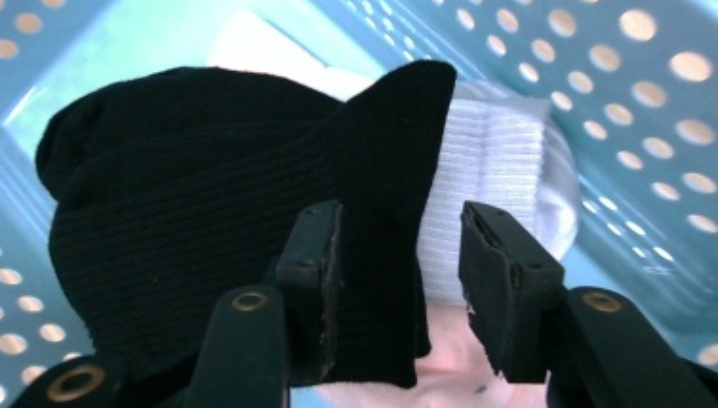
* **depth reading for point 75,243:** 12.8 centimeters
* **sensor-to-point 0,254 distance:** 16.9 centimeters
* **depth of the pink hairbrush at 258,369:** no pink hairbrush in this image
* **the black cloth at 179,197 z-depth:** 13.7 centimeters
